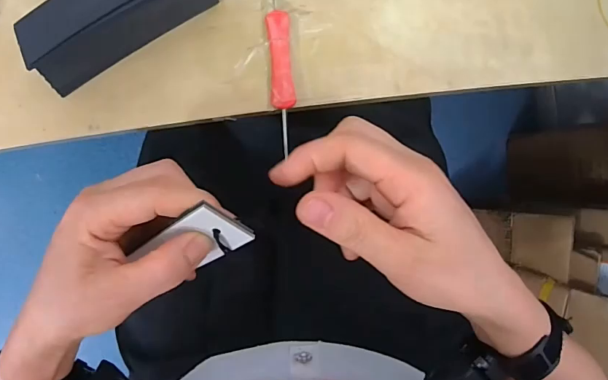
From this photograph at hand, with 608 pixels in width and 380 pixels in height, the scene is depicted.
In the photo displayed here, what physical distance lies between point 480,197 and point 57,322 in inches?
38.77

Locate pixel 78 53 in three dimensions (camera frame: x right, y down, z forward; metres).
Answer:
(-0.134, -0.082, 0.235)

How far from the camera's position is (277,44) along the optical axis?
283 millimetres

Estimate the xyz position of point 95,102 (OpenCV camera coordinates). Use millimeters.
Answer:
(-141, -59, 277)

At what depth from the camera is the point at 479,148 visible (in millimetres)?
1093

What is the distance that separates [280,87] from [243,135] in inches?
7.50

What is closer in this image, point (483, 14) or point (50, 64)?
point (50, 64)

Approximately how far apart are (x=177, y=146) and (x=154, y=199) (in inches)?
10.66

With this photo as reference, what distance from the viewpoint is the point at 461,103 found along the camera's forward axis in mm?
1075

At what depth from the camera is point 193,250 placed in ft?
0.717

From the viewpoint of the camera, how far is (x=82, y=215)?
0.671ft

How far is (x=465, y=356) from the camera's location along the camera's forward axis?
279 mm

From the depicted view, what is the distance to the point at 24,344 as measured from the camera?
8.29 inches

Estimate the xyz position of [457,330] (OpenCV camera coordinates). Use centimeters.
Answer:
(11.4, 10.2, 30.3)

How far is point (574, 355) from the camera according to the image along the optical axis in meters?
0.277

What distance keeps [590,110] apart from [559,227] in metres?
0.328

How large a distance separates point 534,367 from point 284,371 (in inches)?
8.00

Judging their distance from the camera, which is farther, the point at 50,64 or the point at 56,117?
the point at 56,117

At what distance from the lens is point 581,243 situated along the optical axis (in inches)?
28.03

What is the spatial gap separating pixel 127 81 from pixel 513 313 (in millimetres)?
285
